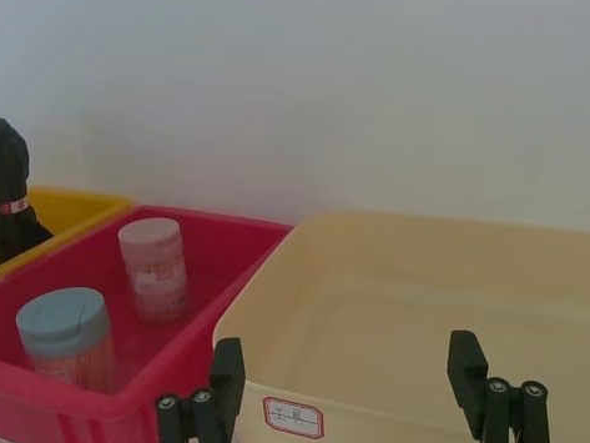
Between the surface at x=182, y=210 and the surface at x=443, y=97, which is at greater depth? The surface at x=182, y=210.
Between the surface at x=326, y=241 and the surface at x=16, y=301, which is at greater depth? The surface at x=326, y=241.
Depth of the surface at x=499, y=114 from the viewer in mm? 386 millimeters.
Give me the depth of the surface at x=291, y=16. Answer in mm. 413 millimeters.
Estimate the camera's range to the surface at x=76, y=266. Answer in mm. 425 millimeters.
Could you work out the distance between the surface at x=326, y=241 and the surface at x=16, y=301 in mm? 253 millimeters.
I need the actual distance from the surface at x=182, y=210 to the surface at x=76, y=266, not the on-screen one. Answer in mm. 111 millimeters.
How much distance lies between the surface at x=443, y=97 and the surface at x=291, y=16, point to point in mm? 142 millimeters.
